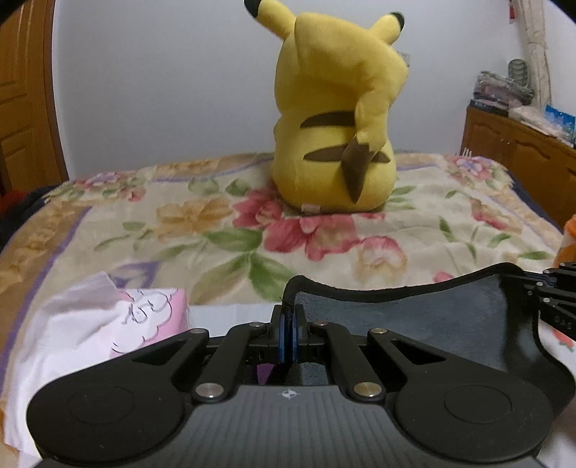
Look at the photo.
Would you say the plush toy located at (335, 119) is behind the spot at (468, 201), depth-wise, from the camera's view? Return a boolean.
False
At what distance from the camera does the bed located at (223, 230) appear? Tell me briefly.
Looks like 39.9 cm.
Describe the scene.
A yellow plush toy with brown stripes sits with its back to the camera on a flowery bed. A dark grey cloth with black edging and a folded white and pink fabric lie closer to the black gripper. Wooden furniture stands near the pale wall behind.
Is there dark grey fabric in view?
Yes, a dark grey piece of fabric with black edging lies near the gripper.
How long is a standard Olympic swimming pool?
A standard Olympic swimming pool is 50 metres long.
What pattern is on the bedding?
The bedding has a floral pattern with pink flowers and green leaves.
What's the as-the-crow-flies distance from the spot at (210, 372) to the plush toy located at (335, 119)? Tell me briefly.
Best guess: 40.9 cm.
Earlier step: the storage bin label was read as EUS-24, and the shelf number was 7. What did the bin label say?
The storage bin label said EUS-24.
